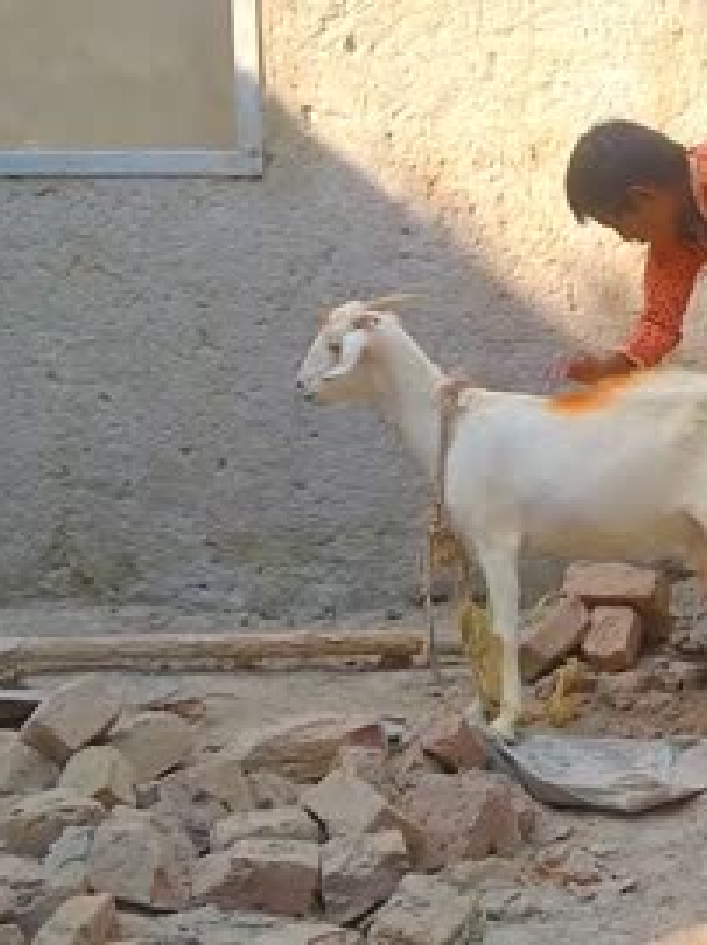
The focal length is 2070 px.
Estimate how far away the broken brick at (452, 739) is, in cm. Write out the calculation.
Opposite edges: (418, 743), (486, 743)
Physical size ≈ 14.9 cm
Size in the image = 486 - 418 = 68 px
Distance from the camera = focal length * physical size / size in the image = 2070 * 14.9 / 68 = 453.6 cm
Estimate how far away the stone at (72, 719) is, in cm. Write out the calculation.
Opposite edges: (107, 682), (38, 751)
Physical size ≈ 21.0 cm
Size in the image = sqrt((107 - 38)^2 + (751 - 682)^2) = 98 px
Distance from the camera = focal length * physical size / size in the image = 2070 * 21.0 / 98 = 443.6 cm
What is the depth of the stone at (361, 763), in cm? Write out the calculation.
Opposite edges: (334, 758), (391, 777)
Physical size ≈ 12.8 cm
Size in the image = sqrt((391 - 334)^2 + (777 - 758)^2) = 60 px
Distance from the camera = focal length * physical size / size in the image = 2070 * 12.8 / 60 = 441.6 cm
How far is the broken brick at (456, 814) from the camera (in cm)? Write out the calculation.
Opposite edges: (400, 814), (530, 814)
Physical size ≈ 26.1 cm
Size in the image = 530 - 400 = 130 px
Distance from the camera = focal length * physical size / size in the image = 2070 * 26.1 / 130 = 415.6 cm
